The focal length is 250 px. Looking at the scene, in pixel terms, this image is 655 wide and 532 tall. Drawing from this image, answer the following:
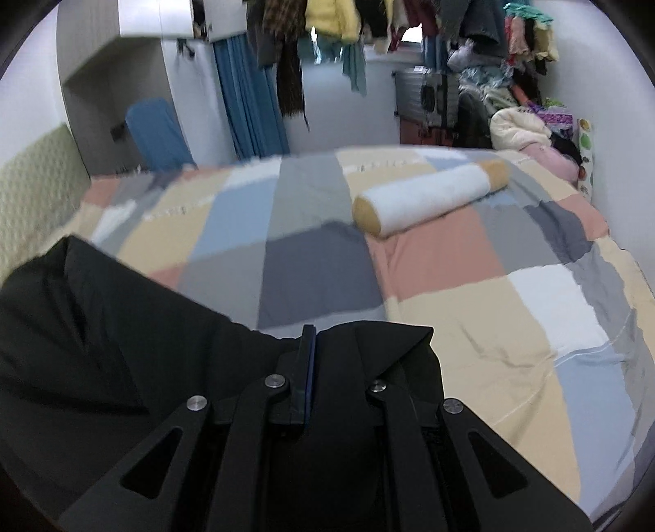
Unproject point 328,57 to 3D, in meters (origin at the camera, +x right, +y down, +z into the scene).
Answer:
(0.030, -1.409, 1.226)

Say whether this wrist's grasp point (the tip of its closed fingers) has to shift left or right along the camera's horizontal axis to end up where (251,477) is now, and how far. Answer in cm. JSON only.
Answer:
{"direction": "left", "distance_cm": 1.8}

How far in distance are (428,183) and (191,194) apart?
610mm

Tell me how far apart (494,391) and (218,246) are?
1.575ft

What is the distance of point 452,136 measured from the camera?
1.385m

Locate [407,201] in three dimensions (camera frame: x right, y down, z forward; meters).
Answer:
(0.130, -0.107, 0.370)

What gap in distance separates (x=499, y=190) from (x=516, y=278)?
28.8 centimetres

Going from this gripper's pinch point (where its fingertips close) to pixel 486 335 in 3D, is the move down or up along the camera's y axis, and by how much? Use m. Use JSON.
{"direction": "down", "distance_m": 0.042}

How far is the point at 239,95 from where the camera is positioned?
1502 mm

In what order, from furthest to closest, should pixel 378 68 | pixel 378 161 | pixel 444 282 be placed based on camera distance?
pixel 378 68 → pixel 378 161 → pixel 444 282

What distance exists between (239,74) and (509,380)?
7.085ft

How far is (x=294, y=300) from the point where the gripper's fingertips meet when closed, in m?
0.205

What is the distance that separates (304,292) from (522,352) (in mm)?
297

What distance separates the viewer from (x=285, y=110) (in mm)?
1107

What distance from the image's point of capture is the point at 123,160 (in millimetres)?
1037

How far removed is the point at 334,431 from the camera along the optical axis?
0.065 m

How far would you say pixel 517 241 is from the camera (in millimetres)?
354

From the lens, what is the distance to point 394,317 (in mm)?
279

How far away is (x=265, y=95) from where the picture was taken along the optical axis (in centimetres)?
155.8

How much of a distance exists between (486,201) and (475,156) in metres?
0.319

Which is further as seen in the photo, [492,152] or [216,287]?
[492,152]

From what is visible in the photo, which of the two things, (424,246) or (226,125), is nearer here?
(424,246)

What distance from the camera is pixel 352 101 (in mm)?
1717

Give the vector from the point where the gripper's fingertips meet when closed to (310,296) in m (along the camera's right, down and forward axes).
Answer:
(-0.019, -0.003, 0.201)

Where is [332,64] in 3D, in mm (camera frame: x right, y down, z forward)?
(61, -1605, 1468)

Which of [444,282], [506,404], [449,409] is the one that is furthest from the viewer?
[444,282]

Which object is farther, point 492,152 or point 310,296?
point 492,152
